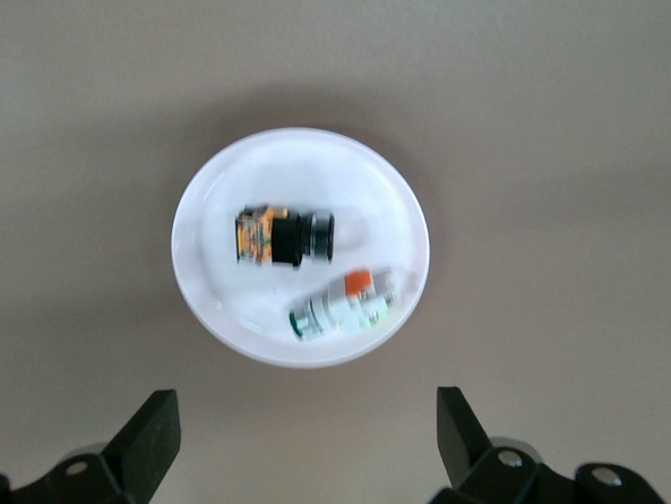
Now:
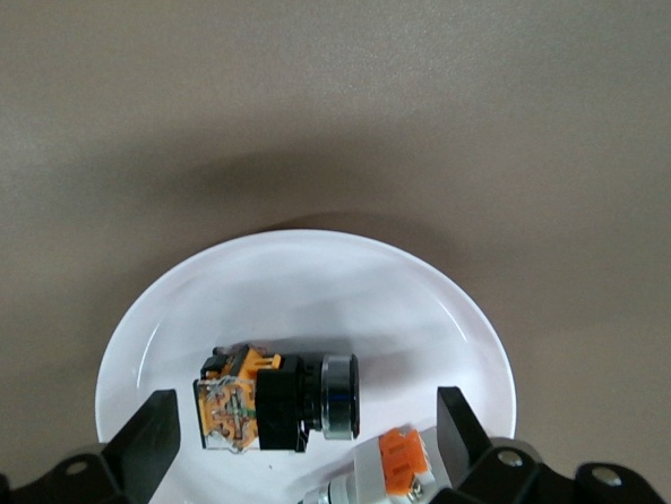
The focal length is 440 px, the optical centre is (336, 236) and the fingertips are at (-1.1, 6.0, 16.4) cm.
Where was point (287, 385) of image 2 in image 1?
[291, 227]
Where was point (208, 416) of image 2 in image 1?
[242, 240]
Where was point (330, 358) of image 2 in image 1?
[317, 215]
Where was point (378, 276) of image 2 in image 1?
[352, 167]
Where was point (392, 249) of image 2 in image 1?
[363, 149]
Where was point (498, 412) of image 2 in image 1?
[418, 260]
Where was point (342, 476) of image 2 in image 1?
[319, 294]
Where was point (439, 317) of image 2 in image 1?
[388, 197]
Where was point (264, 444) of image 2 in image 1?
[275, 259]
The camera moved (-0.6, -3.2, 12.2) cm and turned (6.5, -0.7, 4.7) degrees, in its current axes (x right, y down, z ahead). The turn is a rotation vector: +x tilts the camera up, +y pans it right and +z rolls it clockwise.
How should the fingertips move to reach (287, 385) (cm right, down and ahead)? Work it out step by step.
Match in image 1: (291, 227)
Lens distortion: small
Without the rotation = (291, 227) rotated by (-6.5, 0.7, -4.7) degrees = (298, 280)
Shift in y = 280 - 385 = -105 px
Pixels from centre = 280 - 236 = 44 px
Depth = (focal length * move down - pixels from centre * move ahead) / shift = (440 * (-3.2) - 44 * 12.2) / (-105) = (-1408 - 536.8) / (-105) = -1944.8 / (-105) = 18.5 cm
Right of the camera = (x - centre x) * depth / focal length = (287 - 336) * 18.5 / 440 = -2.1 cm
Down from the camera = (y - centre y) * depth / focal length = (385 - 236) * 18.5 / 440 = 6.3 cm
From the fingertips = (right, down, depth) - fingertips = (-2.1, 6.3, 18.5) - (-1.1, 6.0, 16.4) = (-1.0, 0.3, 2.1) cm
Would the fingertips close on that exact spot? no
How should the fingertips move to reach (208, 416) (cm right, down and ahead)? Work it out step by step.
Match in image 1: (242, 240)
Lens distortion: small
Without the rotation = (242, 240) rotated by (-6.5, 0.7, -4.7) degrees = (250, 298)
Shift in y = 298 - 416 = -118 px
Pixels from centre = 298 - 236 = 62 px
Depth = (focal length * move down - pixels from centre * move ahead) / shift = (440 * (-3.2) - 62 * 12.2) / (-118) = (-1408 - 756.4) / (-118) = -2164.4 / (-118) = 18.3 cm
Right of the camera = (x - centre x) * depth / focal length = (208 - 336) * 18.3 / 440 = -5.3 cm
Down from the camera = (y - centre y) * depth / focal length = (416 - 236) * 18.3 / 440 = 7.5 cm
From the fingertips = (right, down, depth) - fingertips = (-5.3, 7.5, 18.3) - (-1.1, 6.0, 16.4) = (-4.2, 1.5, 1.9) cm
Would the fingertips close on that exact spot? no
